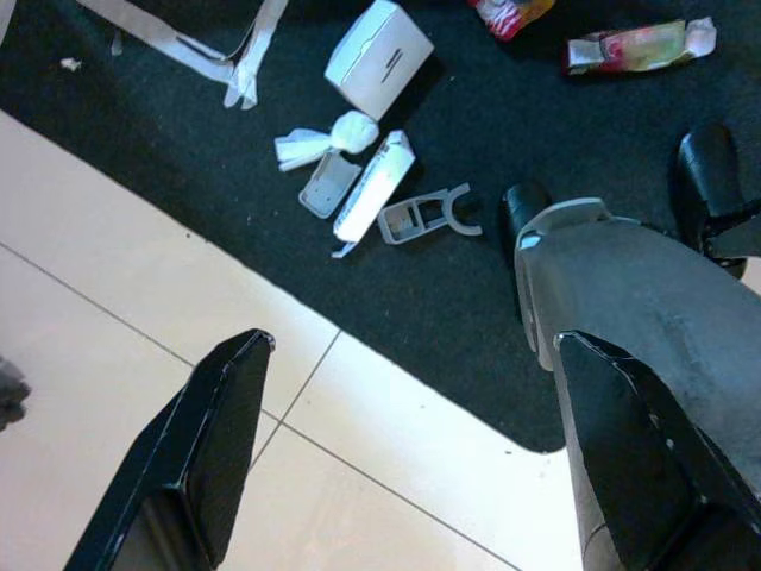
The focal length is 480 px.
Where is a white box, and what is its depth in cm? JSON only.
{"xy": [378, 50], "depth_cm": 51.0}
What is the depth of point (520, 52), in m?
0.55
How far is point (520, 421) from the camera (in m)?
0.68
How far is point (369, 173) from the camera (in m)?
0.58
